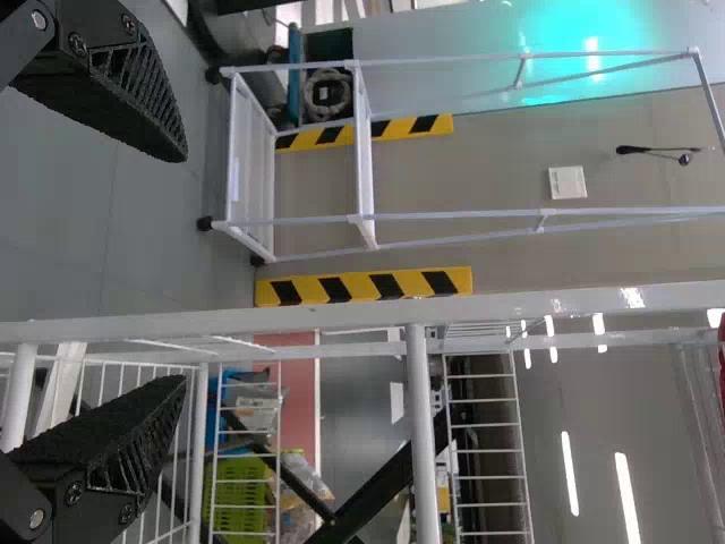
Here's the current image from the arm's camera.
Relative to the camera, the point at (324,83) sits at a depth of 1841 millimetres.
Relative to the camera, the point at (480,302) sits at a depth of 264 millimetres.
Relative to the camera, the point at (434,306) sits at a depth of 269 millimetres.
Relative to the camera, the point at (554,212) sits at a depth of 1362 millimetres.
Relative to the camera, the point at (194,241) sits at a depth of 1350 millimetres.
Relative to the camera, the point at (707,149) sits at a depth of 1479 millimetres.
